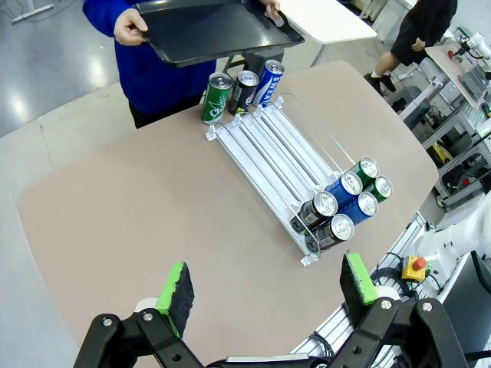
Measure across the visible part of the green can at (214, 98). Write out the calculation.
Real size ≈ 4.8 cm
Edge pixels: (205, 96), (226, 101)
Size in the image = √((226 − 205)² + (101 − 96)²) = 22 px
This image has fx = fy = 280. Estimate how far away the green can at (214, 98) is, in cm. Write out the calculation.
Distance = focal length × real size / size in the image = 280 × 4.8 / 22 = 61.1 cm
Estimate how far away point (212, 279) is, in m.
0.520
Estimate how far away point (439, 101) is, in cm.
281.4
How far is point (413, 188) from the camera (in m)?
0.790
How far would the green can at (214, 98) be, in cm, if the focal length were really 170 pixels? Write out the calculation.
Distance = focal length × real size / size in the image = 170 × 4.8 / 22 = 37.1 cm
